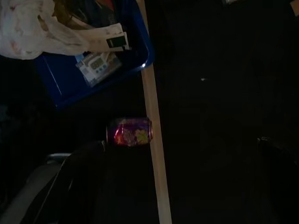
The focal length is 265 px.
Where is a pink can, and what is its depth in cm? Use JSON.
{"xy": [129, 132], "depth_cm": 52.3}
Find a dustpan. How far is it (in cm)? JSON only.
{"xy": [60, 75], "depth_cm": 53.2}
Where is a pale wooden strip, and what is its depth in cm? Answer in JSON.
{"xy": [155, 162], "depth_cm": 57.8}
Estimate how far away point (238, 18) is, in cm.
58.6
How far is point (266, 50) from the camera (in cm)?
60.1
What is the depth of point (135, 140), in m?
0.528
